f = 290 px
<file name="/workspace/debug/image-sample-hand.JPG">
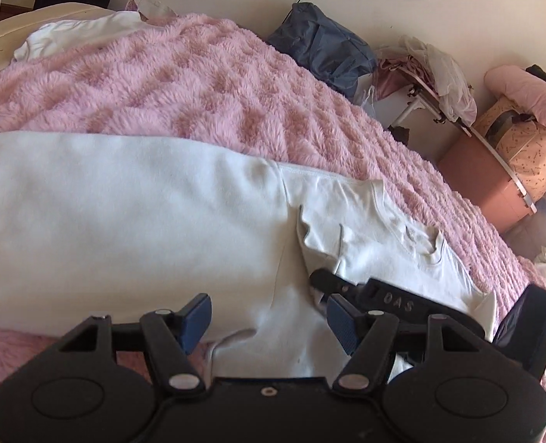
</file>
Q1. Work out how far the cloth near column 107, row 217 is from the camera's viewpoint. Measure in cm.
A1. 18.6cm

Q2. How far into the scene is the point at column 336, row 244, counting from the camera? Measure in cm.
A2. 29.9cm

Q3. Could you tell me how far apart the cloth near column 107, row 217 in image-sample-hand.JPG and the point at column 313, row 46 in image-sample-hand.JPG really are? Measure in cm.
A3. 133.1cm

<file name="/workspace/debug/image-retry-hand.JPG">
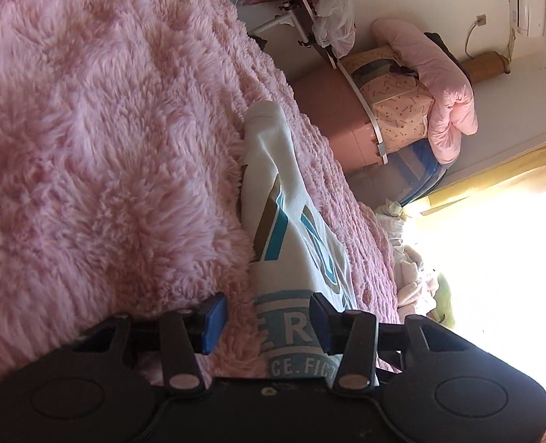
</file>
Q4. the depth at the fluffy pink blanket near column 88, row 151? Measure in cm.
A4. 10.4cm

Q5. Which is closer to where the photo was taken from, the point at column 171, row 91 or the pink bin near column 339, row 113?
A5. The point at column 171, row 91

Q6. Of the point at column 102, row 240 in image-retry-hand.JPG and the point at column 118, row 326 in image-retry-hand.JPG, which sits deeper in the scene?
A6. The point at column 102, row 240 in image-retry-hand.JPG

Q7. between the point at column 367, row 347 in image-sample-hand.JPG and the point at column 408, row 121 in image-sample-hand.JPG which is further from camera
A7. The point at column 408, row 121 in image-sample-hand.JPG

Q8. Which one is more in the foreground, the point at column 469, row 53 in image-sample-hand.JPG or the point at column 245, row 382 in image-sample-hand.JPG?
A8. The point at column 245, row 382 in image-sample-hand.JPG

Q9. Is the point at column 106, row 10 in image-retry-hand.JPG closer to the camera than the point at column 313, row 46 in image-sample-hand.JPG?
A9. Yes

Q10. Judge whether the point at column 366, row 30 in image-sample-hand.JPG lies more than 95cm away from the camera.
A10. Yes

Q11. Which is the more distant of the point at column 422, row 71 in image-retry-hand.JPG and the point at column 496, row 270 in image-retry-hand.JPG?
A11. The point at column 496, row 270 in image-retry-hand.JPG

